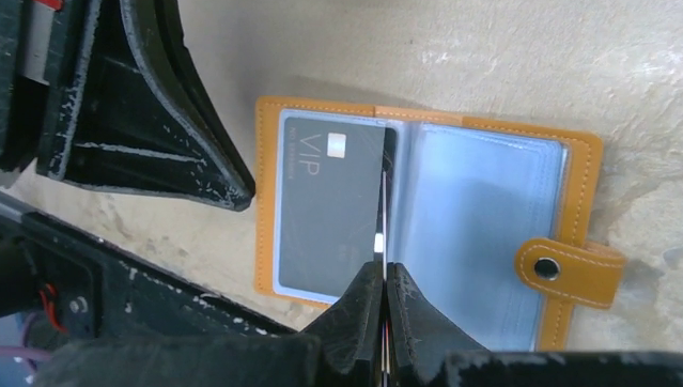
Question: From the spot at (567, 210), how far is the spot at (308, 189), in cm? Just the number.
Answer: 11.6

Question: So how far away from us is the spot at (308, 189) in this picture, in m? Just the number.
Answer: 0.225

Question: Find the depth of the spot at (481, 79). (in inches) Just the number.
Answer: 7.6

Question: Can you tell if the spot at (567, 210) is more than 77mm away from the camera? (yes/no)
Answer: yes

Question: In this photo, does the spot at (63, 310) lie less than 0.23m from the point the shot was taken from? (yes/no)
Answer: no

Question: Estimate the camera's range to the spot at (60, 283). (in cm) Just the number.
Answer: 41.4

